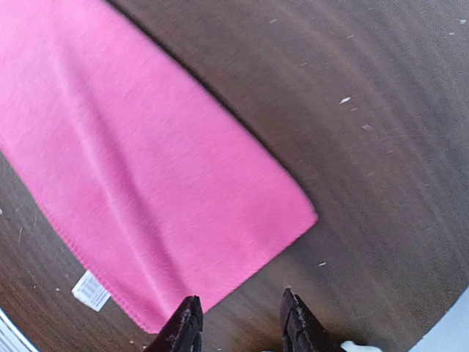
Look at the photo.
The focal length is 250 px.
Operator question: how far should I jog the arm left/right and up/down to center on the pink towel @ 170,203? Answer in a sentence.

Aiming the tool tip at the pink towel @ 170,203 without moving forward requires 45mm to the left and 9mm up.

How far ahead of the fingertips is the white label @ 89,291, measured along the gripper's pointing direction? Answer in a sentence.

Counting only the direction the gripper points, the white label @ 89,291 is ahead of the jaw tips by 45mm.

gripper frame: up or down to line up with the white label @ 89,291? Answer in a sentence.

In the gripper's own frame, pointing straight at the white label @ 89,291 requires the gripper to move down.

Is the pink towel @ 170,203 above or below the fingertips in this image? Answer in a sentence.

In the image, the pink towel @ 170,203 is above the fingertips.

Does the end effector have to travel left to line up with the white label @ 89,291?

Yes.

